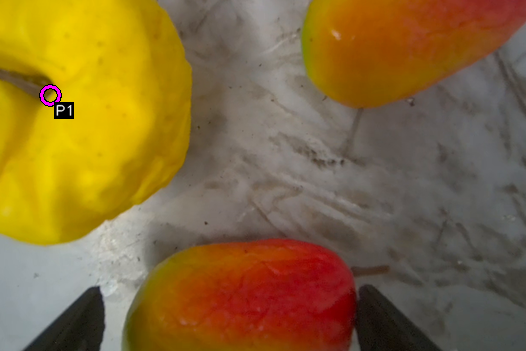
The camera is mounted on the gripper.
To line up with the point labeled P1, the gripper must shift left.
